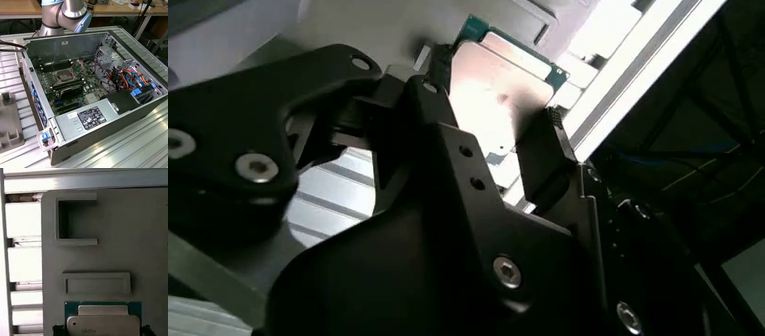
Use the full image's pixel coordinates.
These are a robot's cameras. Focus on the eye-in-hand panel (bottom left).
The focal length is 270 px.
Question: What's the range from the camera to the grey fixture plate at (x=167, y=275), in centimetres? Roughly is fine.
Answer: approx. 24 cm

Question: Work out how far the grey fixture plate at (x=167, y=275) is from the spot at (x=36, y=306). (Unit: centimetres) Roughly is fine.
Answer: approx. 12 cm

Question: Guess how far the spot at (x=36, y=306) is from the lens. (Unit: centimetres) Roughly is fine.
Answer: approx. 25 cm

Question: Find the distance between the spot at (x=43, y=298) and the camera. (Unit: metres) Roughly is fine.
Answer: approx. 0.24 m

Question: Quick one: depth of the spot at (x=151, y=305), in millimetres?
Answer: approx. 238 mm

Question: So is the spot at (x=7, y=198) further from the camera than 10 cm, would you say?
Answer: yes

